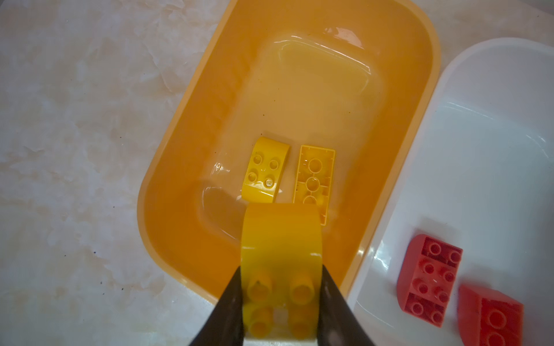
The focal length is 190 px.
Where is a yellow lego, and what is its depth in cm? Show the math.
Location: (262, 179)
Endpoints: (247, 167), (281, 176)
Span in the image = sqrt((281 - 247)^2 + (176 - 167)^2) = 35 px
Real span: about 3.3 cm
Distance = focal length * real span / span in the image = 190 * 3.3 / 35 = 17.9 cm
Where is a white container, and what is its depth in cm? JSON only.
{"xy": [474, 192], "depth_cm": 18.4}
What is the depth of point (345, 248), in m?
0.14
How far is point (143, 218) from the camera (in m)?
0.14
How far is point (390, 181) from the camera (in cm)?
13.1
